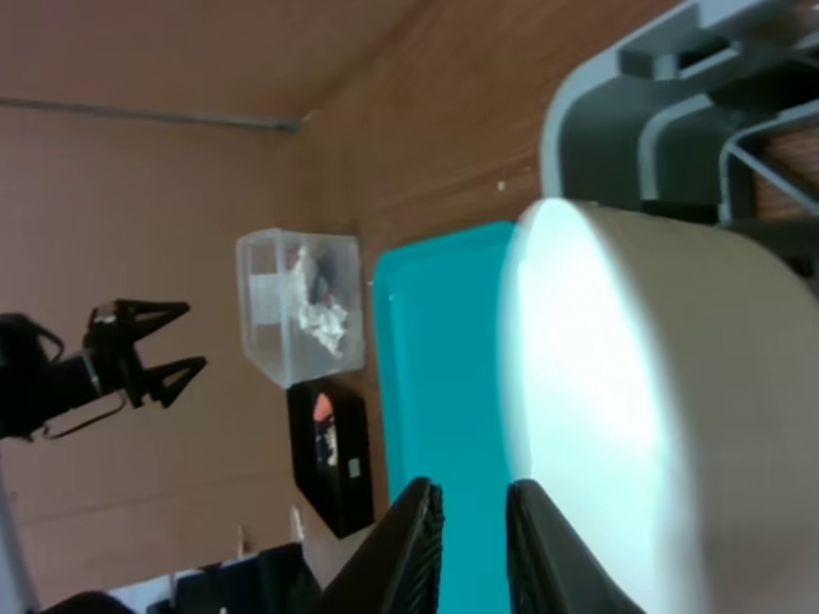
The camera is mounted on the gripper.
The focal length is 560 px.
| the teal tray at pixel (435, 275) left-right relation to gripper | left |
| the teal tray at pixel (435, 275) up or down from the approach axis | down |
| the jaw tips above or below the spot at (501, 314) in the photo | below |
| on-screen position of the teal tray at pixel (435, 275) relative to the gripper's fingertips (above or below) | above |
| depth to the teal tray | 49.1 cm |
